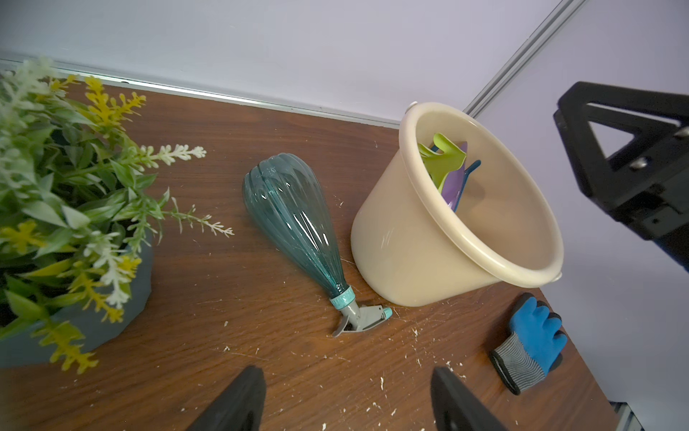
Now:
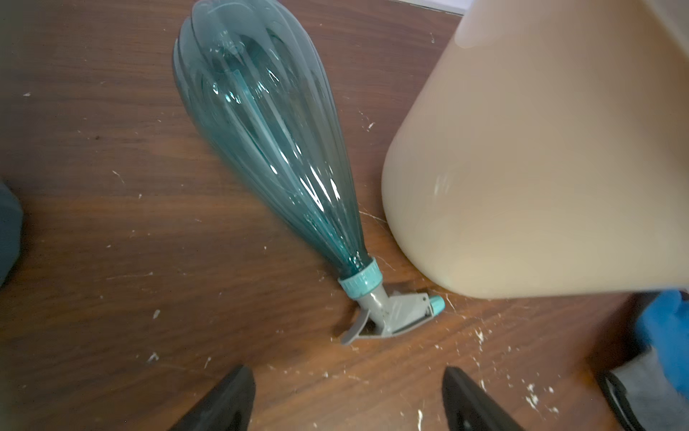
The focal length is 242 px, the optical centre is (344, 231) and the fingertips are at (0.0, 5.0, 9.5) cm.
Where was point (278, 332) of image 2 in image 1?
[296, 332]
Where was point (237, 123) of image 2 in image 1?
[278, 215]
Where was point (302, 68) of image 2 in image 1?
[308, 180]
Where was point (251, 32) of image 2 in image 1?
[286, 170]
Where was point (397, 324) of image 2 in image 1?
[365, 324]
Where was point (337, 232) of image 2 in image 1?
[328, 271]
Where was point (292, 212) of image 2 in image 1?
[304, 260]
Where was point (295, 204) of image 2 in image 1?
[305, 257]
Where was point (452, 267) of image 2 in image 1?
[395, 289]
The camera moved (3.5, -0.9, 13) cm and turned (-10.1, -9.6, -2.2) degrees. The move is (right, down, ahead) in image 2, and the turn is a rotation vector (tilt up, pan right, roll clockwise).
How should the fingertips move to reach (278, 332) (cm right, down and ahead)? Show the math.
Match in image 1: (296, 332)
Lens distortion: small
With the camera's turn undone = (296, 332) rotated by (10.1, 9.6, 2.2) degrees = (336, 282)
Disparity in x = 336 - 278 = 58 px
Pixels from centre = 336 - 344 = -8 px
Depth = (focal length * move right - pixels from centre * move ahead) / disparity = (242 * 3.5 - (-8) * 13) / 58 = (847 - (-104)) / 58 = 951 / 58 = 16.4 cm
Right of the camera ~ -4.5 cm
Down from the camera ~ 6.4 cm
Offset = (right, down, depth) - fingertips = (-4.5, 6.4, 16.4) - (0.0, 5.0, 9.5) = (-4.5, 1.4, 6.9) cm
Between the fingers? no
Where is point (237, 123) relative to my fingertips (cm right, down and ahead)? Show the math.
Match in image 1: (278, 215)
Lens distortion: small
With the camera's turn undone = (278, 215) rotated by (10.1, 9.6, 2.2) degrees = (320, 171)
Disparity in x = 320 - 237 = 83 px
Pixels from centre = 320 - 344 = -24 px
Depth = (focal length * move right - pixels from centre * move ahead) / disparity = (242 * 3.5 - (-24) * 13) / 83 = (847 - (-312)) / 83 = 1159 / 83 = 14.0 cm
Right of the camera ~ -6.2 cm
Down from the camera ~ -5.9 cm
Offset = (right, down, depth) - fingertips = (-6.2, -5.9, 14.0) - (0.0, 5.0, 9.5) = (-6.2, -10.9, 4.5) cm
Between the fingers? no
